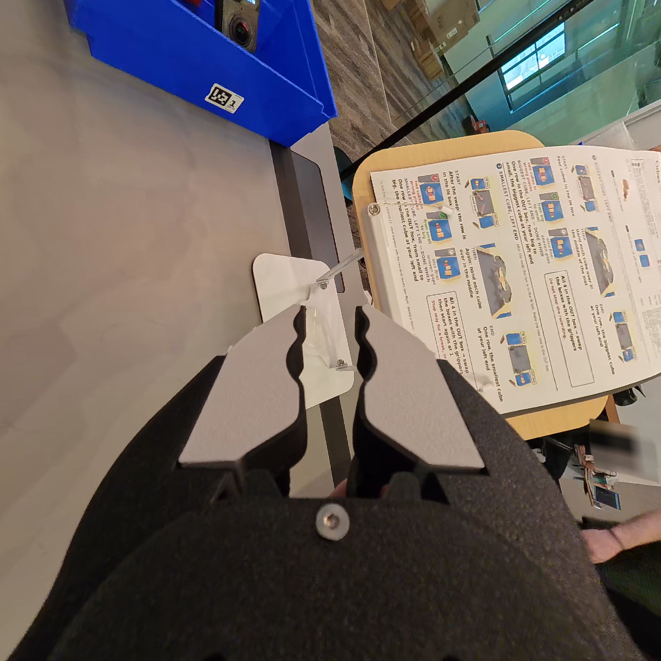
estimated 3D distance, pixel (413, 190) to pixel (367, 436): 307 millimeters.
closest between pixel (413, 190) and pixel (367, 436): Pixel (367, 436).
pixel (369, 82) z distance from camera: 2669 millimeters.
camera proximity pixel (287, 401) vs pixel (197, 81): Pixel (287, 401).
